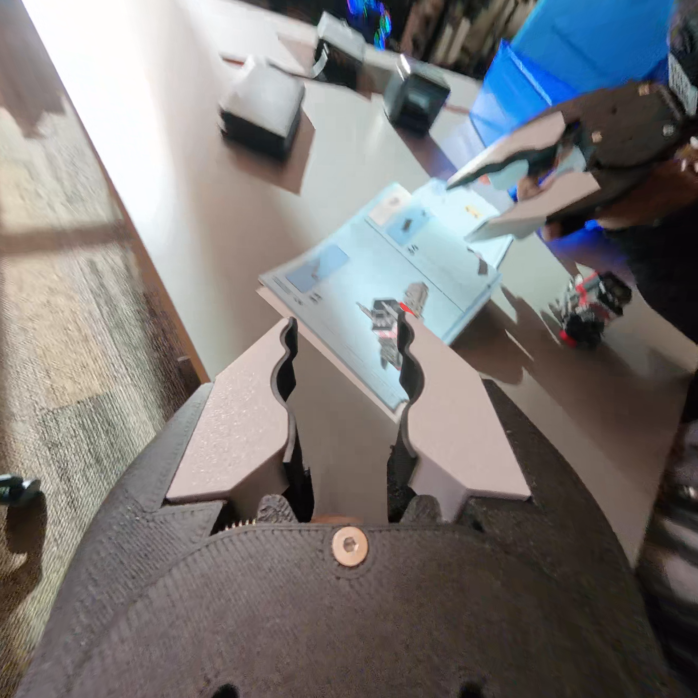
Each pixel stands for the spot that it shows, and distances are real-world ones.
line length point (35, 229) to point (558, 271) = 1.498 m.
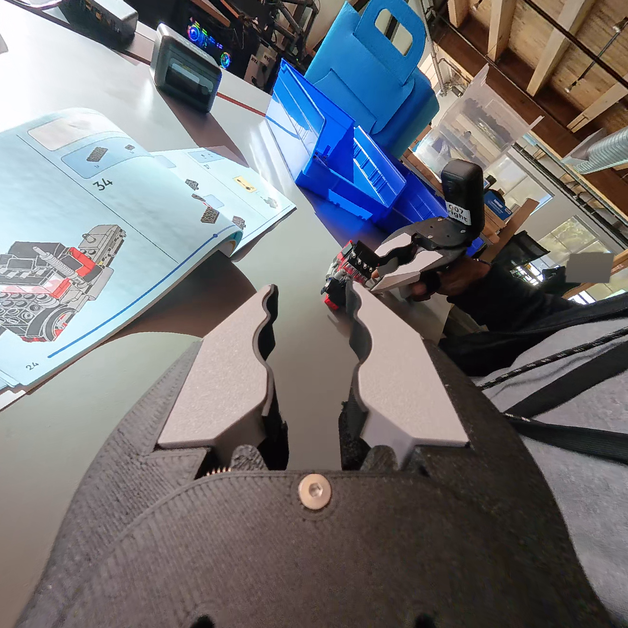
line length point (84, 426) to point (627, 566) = 0.306 m.
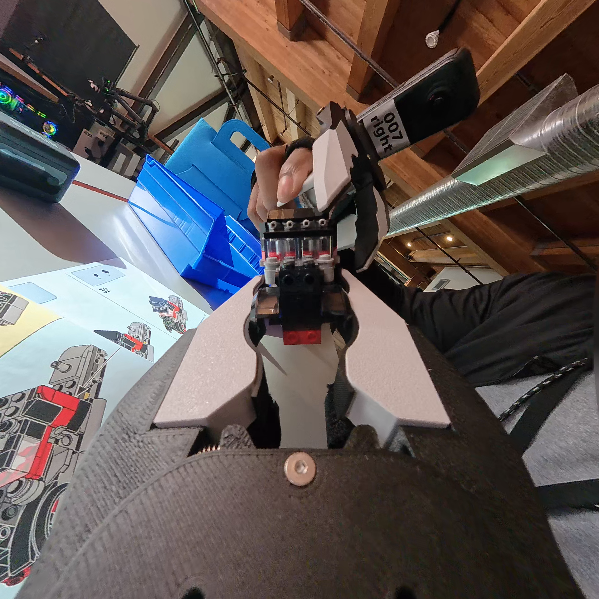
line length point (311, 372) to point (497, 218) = 4.679 m.
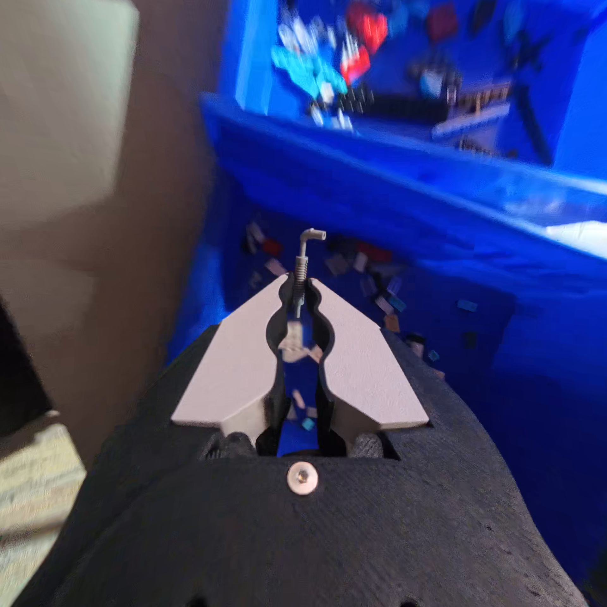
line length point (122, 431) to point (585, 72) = 0.393 m.
